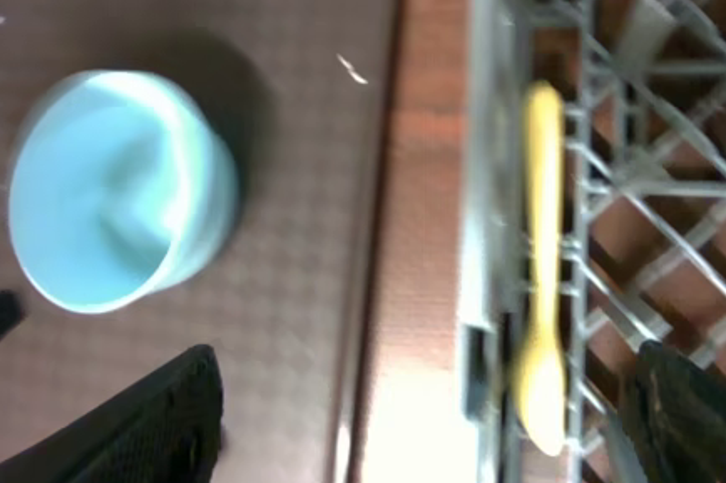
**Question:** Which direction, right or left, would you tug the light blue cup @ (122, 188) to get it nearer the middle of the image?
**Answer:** Right.

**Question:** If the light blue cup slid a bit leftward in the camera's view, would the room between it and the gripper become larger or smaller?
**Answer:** Larger.

